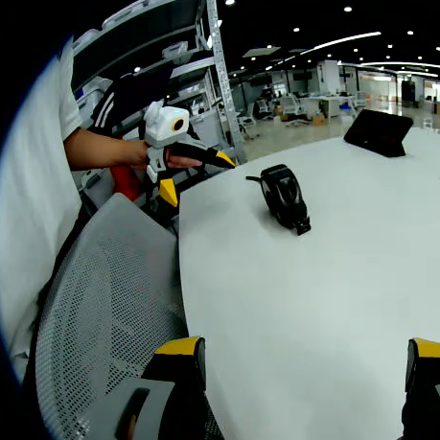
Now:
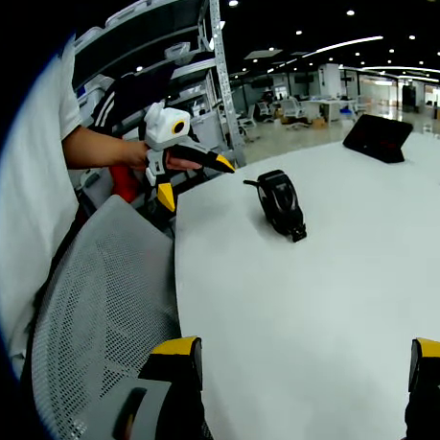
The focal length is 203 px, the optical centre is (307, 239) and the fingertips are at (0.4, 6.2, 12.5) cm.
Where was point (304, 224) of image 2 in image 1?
[308, 217]
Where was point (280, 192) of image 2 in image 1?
[284, 185]
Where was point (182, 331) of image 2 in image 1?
[188, 327]
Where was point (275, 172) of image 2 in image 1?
[278, 166]
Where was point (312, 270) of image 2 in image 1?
[316, 263]
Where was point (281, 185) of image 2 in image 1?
[285, 179]
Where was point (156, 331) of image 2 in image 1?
[161, 327]
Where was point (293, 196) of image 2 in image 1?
[297, 189]
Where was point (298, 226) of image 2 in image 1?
[302, 219]
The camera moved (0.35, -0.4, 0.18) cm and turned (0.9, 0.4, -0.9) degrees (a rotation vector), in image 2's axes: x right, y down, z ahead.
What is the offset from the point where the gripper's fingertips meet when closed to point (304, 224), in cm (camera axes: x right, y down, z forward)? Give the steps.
In image 1: (308, 217)
Lens distortion: small
Without the rotation = (308, 217) rotated by (-0.9, -0.4, 0.9) degrees = (307, 220)
Parallax in y = 220 - 224 = -4 px, too small to triangulate
Depth ≈ 29.5 cm
Right of the camera = (x - centre x) × depth / focal length = (304 - 307) × 29.5 / 203 = -0.4 cm
Down from the camera = (y - centre y) × depth / focal length = (224 - 239) × 29.5 / 203 = -2.2 cm
Offset = (right, down, depth) - fingertips = (-0.4, -2.2, 29.5) - (0.4, 6.2, 12.5) = (-0.8, -8.4, 17.0) cm
Would the fingertips close on that exact spot? no
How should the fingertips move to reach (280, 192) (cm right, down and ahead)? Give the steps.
In image 1: (284, 185)
Lens distortion: small
Without the rotation = (284, 185) rotated by (-0.9, -0.4, 0.9) degrees = (283, 188)
Parallax in y = 188 - 192 = -4 px, too small to triangulate
Depth ≈ 27.5 cm
Right of the camera ≈ -3.7 cm
Down from the camera ≈ -6.6 cm
Offset = (right, down, depth) - fingertips = (-3.7, -6.6, 27.5) - (0.4, 6.2, 12.5) = (-4.1, -12.8, 15.0) cm
Would the fingertips close on that exact spot? no
